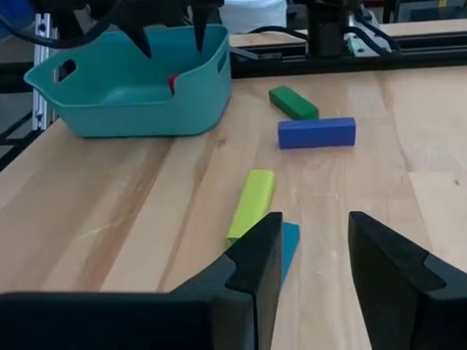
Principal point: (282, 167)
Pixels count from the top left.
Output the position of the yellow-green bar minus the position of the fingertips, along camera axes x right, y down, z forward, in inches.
(-1.4, 0.6, 5.9)
